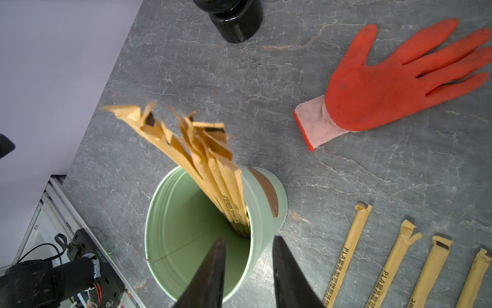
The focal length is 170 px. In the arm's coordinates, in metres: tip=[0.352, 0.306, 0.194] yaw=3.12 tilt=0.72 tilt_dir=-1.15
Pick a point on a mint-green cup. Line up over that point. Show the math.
Mint-green cup: at (185, 225)
Spot straight below the gripper: (288, 208)
Offset right in the picture: about -0.102 m
Offset up in the picture: about -0.012 m
Picture right, in the arm's axes = (cos(yaw), sin(yaw)) = (cos(3.12), sin(3.12)) = (-1.000, 0.022)
Picture up, in the arm's axes = (-sin(yaw), cos(yaw)) = (-0.022, -1.000)
Move = offset right * picture right + offset up * picture up = -0.102 * (-1.000, 0.022) + (-0.012) * (-0.022, -1.000) = (0.102, 0.010) m
New position = tip + move = (0.352, 0.306) + (0.102, 0.010) = (0.454, 0.316) m
Length of the move = sqrt(0.102^2 + 0.010^2) = 0.102 m
Lined up before the move (within 0.02 m)? 0.102 >= 0.02, so no
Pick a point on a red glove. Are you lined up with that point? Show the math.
Red glove: at (376, 94)
Spot straight below the gripper: (288, 208)
Offset right in the picture: about 0.119 m
Offset up in the picture: about 0.142 m
Picture right, in the arm's axes = (cos(yaw), sin(yaw)) = (cos(3.12), sin(3.12)) = (-1.000, 0.022)
Picture up, in the arm's axes = (-sin(yaw), cos(yaw)) = (-0.022, -1.000)
Move = offset right * picture right + offset up * picture up = 0.119 * (-1.000, 0.022) + 0.142 * (-0.022, -1.000) = (-0.122, -0.139) m
New position = tip + move = (0.352, 0.306) + (-0.122, -0.139) = (0.230, 0.167) m
Length of the move = sqrt((-0.122)^2 + (-0.139)^2) = 0.185 m
Lined up (within 0.02 m)? 0.185 >= 0.02, so no
